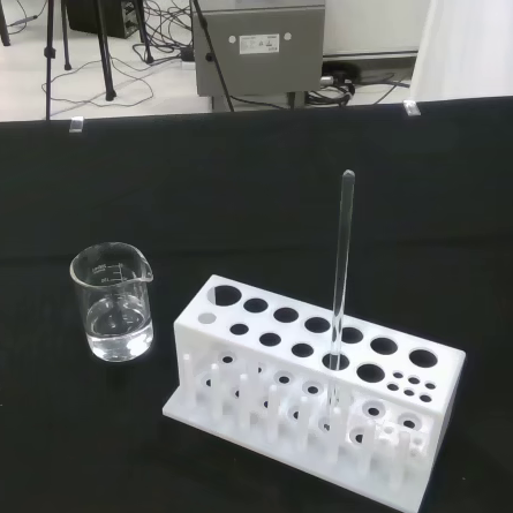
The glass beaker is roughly 2.5 inches across.
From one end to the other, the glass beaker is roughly 4.5 inches.
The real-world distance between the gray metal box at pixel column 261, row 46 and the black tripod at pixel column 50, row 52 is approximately 29.5 inches.
